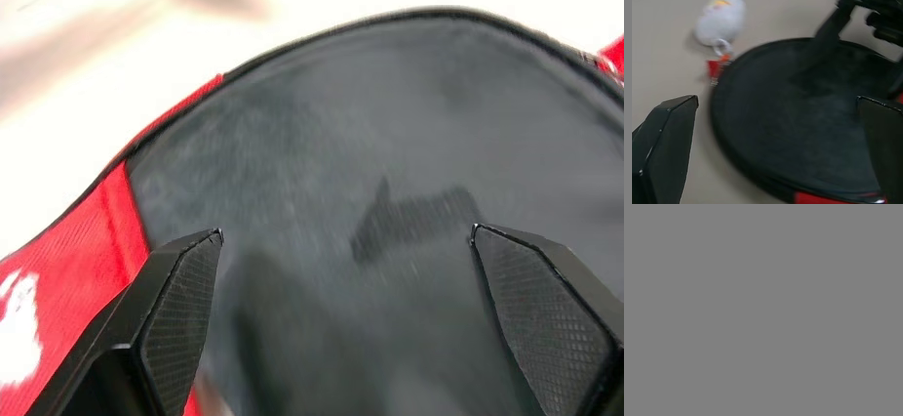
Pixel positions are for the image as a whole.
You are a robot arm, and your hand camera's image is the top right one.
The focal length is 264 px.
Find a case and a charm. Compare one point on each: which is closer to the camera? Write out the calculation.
Case: at (810, 120), depth ≈ 22.2 cm
Charm: at (720, 20), depth ≈ 29.7 cm
Compare the depths: 22.2 < 29.7
Answer: case
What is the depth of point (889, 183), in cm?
8.1
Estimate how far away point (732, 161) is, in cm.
20.6
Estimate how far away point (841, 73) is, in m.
0.255
